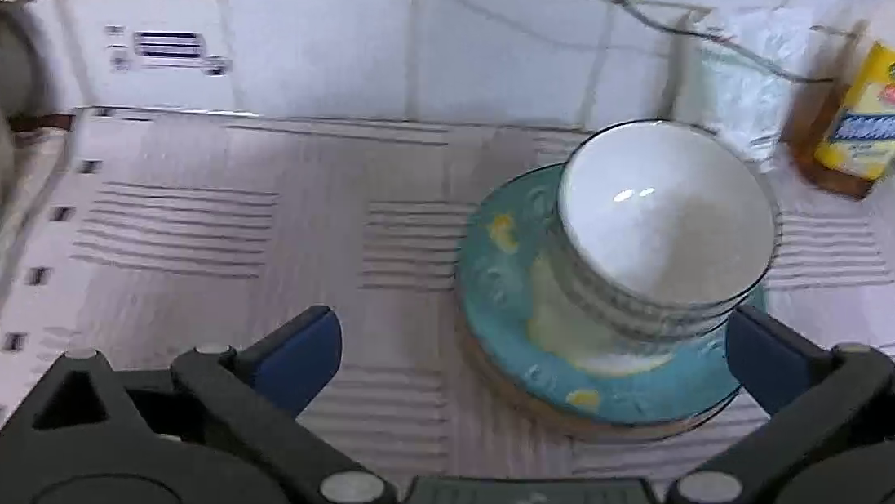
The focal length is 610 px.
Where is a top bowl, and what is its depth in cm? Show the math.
Location: (662, 212)
Endpoints: (575, 153), (761, 278)
Apparent size = sqrt((761 - 575)**2 + (278 - 153)**2) = 224 px
True size ~ 11.7 cm
Distance = focal length * true size / apparent size = 610 * 11.7 / 224 = 31.9 cm
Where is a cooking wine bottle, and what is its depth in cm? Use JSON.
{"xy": [870, 113], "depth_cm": 45.6}
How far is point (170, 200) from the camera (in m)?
0.40
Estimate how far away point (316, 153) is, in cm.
46.1
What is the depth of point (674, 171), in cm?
34.1
